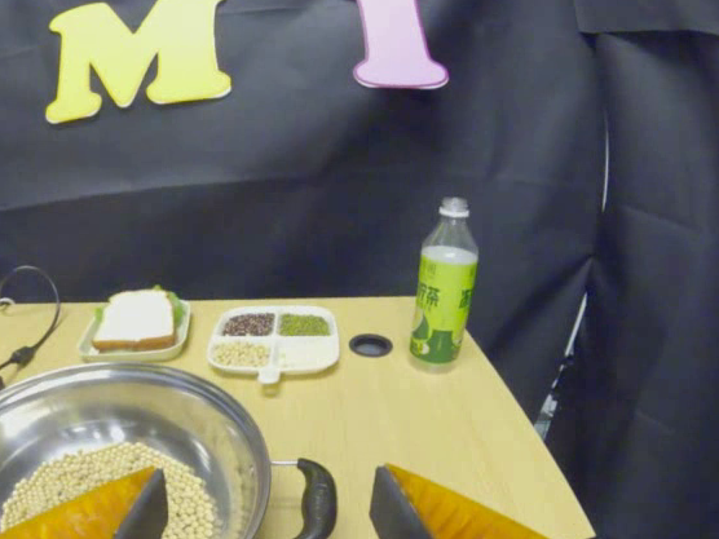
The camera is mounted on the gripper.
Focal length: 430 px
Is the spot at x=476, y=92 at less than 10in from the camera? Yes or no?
no
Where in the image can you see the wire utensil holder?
not in view
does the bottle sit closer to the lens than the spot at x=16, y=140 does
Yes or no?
yes
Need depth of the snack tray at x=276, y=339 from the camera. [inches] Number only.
19.6
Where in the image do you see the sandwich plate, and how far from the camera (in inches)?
x=136, y=323, 18.6in
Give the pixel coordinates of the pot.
x=91, y=462
